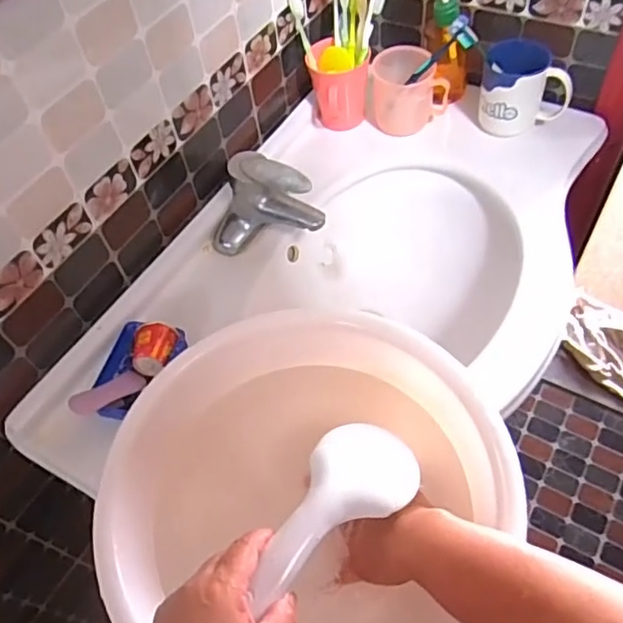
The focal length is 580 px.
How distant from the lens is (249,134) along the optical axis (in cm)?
84.3

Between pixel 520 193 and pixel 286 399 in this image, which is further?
pixel 520 193

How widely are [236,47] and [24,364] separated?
46.2 centimetres

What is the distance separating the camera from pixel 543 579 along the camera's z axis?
35.0cm

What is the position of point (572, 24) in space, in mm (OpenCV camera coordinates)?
(355, -390, 794)

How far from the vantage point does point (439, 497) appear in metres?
0.546

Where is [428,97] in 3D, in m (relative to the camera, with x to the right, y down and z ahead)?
(0.169, -0.309, 0.845)

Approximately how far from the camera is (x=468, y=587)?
15.00 inches

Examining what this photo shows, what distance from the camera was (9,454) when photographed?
674mm

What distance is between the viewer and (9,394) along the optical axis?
64.2cm

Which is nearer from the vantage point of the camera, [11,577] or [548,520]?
[11,577]

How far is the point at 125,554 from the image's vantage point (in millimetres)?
467

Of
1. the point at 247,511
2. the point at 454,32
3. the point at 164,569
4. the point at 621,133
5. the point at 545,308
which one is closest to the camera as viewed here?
the point at 164,569

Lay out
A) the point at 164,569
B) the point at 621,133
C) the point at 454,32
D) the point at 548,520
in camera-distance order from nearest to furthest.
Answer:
1. the point at 164,569
2. the point at 454,32
3. the point at 621,133
4. the point at 548,520

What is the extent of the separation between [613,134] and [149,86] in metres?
0.666

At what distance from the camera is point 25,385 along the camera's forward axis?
65.6 centimetres

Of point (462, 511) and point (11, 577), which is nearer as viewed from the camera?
point (462, 511)

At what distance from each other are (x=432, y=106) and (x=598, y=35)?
232mm

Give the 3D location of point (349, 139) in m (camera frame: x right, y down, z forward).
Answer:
(0.058, -0.261, 0.886)

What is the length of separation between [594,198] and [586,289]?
2.139ft

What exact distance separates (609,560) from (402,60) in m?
1.057

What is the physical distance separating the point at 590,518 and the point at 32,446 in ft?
3.680

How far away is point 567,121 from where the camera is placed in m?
0.828
